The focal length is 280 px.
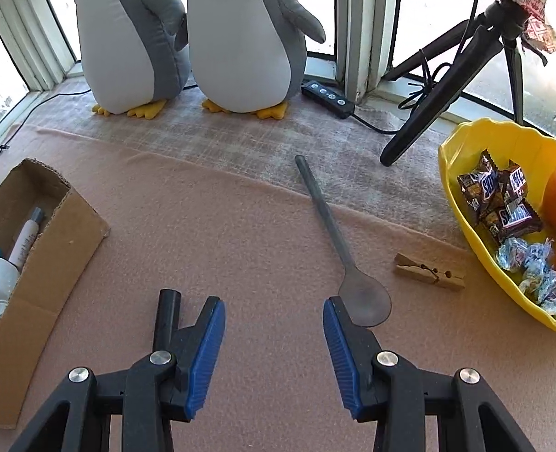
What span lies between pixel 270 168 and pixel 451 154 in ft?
0.535

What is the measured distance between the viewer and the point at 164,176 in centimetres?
26.7

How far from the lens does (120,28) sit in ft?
0.775

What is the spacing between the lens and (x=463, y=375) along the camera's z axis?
63 mm

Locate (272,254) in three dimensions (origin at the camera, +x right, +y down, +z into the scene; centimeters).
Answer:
(-0.4, 2.2, 21.4)

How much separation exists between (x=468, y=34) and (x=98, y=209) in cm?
38.2

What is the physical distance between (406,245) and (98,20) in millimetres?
414

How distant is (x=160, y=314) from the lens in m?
0.181

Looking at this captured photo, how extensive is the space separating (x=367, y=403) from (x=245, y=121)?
297 mm

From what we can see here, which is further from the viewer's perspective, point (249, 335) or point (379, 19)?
point (379, 19)

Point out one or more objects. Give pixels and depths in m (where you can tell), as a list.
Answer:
- wooden clothespin (430, 273): 0.183 m
- box (29, 279)
- black tripod (446, 82): 0.178 m
- black cylinder (169, 312): 0.182 m
- grey spoon (341, 243): 0.209 m
- yellow bowl (456, 151): 0.202 m

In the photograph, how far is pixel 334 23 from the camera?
0.878 ft

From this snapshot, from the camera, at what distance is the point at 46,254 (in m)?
0.169

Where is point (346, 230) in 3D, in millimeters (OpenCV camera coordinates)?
(54, 4, 219)

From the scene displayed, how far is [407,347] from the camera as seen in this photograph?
0.168 meters

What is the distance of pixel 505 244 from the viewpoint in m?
0.177

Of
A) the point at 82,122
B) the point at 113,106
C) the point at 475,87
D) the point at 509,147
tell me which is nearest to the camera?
the point at 509,147

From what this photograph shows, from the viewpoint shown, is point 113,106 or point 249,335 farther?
point 113,106
